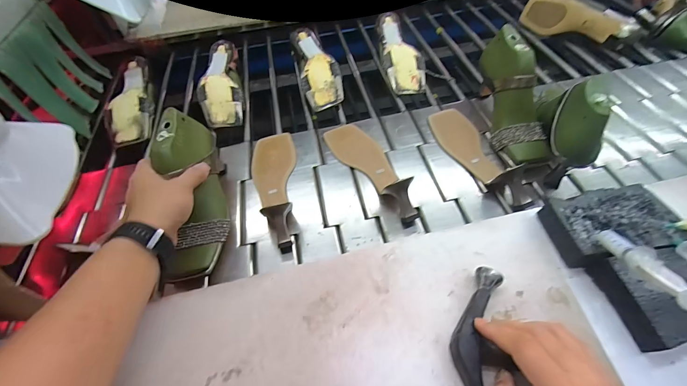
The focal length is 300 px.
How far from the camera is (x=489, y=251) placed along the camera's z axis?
36.7 centimetres

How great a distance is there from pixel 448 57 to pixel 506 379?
0.699 m

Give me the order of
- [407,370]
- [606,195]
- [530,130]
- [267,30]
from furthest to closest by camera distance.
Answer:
1. [267,30]
2. [530,130]
3. [606,195]
4. [407,370]

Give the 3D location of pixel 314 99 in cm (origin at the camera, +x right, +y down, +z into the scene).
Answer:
(-5.8, -18.9, 61.2)

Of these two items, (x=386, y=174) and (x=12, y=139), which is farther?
(x=386, y=174)

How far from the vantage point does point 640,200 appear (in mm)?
358

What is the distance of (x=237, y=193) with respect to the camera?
0.510 meters

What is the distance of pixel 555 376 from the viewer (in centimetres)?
22.8

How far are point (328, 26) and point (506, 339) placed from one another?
0.846 meters

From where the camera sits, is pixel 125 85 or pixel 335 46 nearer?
pixel 125 85

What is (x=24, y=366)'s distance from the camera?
0.691 ft

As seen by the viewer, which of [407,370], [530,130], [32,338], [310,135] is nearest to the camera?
[32,338]

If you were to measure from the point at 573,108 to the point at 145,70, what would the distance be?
2.598 ft

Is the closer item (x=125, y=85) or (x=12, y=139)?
(x=12, y=139)

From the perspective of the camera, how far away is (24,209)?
31.1 cm

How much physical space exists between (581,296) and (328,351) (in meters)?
0.280

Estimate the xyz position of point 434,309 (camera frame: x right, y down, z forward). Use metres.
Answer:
(0.100, 0.128, 0.331)

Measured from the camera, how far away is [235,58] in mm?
679

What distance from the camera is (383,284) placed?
35.0cm

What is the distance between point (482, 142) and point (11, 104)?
0.718m

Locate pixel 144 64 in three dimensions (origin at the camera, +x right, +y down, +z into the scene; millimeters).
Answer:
(-430, -278, 654)

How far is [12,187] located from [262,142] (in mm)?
334

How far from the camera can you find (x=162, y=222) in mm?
333
